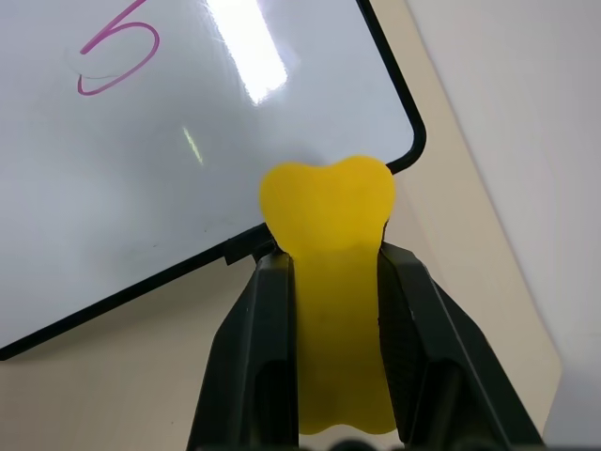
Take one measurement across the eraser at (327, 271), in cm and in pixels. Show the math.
Physical size ~ 6.1 cm
Edges: (326, 166), (330, 427)
Size in the image = sqrt((330 - 326)**2 + (427 - 166)**2) = 261 px
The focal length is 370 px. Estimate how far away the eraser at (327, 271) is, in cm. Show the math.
Distance from the camera = focal length * physical size / size in the image = 370 * 6.1 / 261 = 8.6 cm
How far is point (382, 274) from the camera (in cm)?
8.3
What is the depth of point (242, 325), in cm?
6.7
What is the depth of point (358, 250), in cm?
8.7
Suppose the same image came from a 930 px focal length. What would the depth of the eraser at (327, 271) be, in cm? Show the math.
Distance from the camera = focal length * physical size / size in the image = 930 * 6.1 / 261 = 21.7 cm
